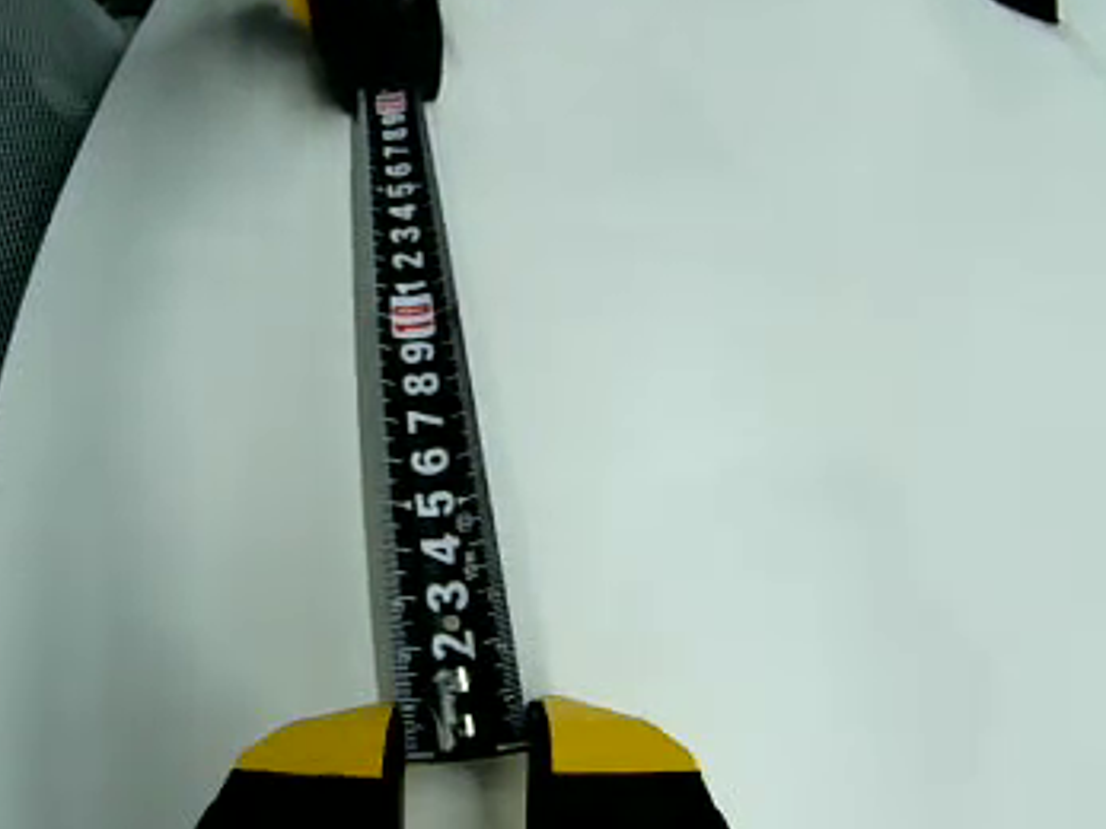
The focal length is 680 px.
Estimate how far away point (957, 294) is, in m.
0.178
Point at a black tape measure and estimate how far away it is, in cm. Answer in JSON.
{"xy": [454, 677], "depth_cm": 11.7}
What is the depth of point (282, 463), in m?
0.160
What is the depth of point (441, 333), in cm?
16.7
